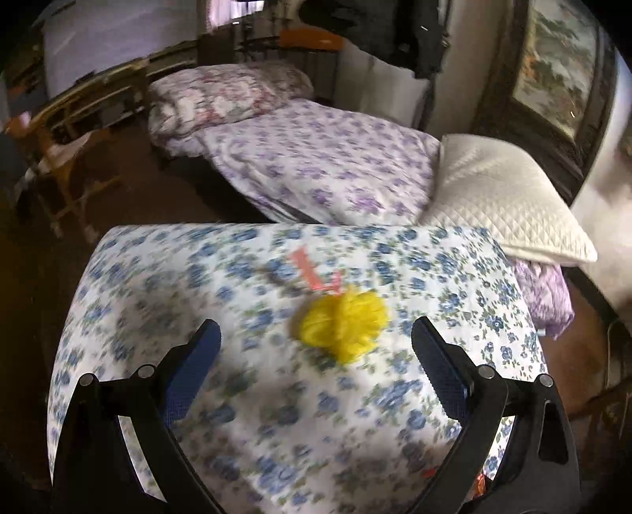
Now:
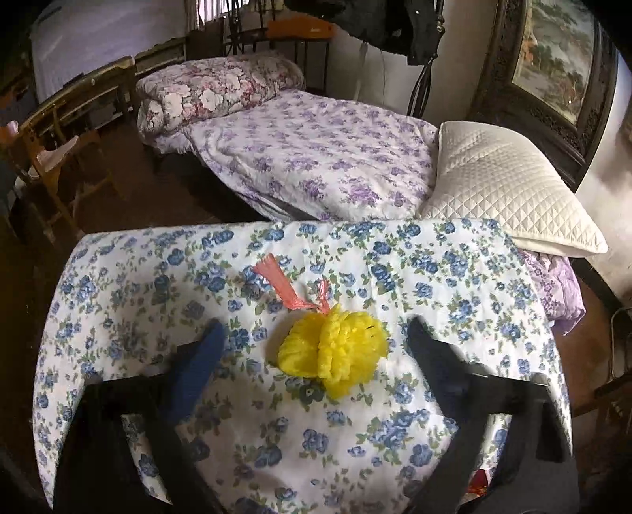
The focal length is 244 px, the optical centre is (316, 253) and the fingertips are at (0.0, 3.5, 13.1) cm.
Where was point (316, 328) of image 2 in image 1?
[332, 304]
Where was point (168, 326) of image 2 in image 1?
[200, 308]
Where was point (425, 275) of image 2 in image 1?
[419, 272]
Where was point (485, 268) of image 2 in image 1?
[473, 268]
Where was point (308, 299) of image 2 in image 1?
[324, 285]
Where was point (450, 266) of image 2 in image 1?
[441, 265]
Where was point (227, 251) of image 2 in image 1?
[253, 246]
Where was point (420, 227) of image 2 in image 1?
[417, 233]
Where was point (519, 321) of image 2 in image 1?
[502, 314]
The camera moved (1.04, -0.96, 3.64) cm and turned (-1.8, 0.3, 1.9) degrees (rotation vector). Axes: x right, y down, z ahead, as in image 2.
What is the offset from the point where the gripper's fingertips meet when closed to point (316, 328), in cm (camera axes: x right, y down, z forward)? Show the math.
Same point in image 1: (332, 304)
Lens distortion: small
Corrected for the turn = (332, 304) rotated by (1.8, -0.3, -1.9) degrees = (332, 296)
Parallax in y = 296 - 328 = -32 px
Pixels from centre = 296 - 253 = 43 px
Depth = (focal length * move down - pixels from centre * move ahead) / parallax = (244 * (-0.96) - 43 * 3.64) / (-32) = (-234.24 - 156.52) / (-32) = -390.76 / (-32) = 12.2 cm
Right of the camera = (x - centre x) * depth / focal length = (316 - 316) * 12.2 / 244 = 0.0 cm
Down from the camera = (y - centre y) * depth / focal length = (328 - 253) * 12.2 / 244 = 3.8 cm
From the fingertips = (right, down, depth) - fingertips = (0.0, 3.8, 12.2) - (0.0, 3.5, 13.1) = (0.0, 0.3, -0.9) cm
Between the fingers? yes
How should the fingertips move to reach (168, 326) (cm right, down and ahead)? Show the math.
Same point in image 1: (200, 308)
Lens distortion: too large to triangulate
Estimated depth: about 13.7 cm
Right of the camera: about -10.0 cm
Down from the camera: about 4.9 cm
From the fingertips = (right, down, depth) - fingertips = (-10.0, 4.9, 13.7) - (0.0, 3.5, 13.1) = (-10.0, 1.4, 0.6) cm
Between the fingers? no
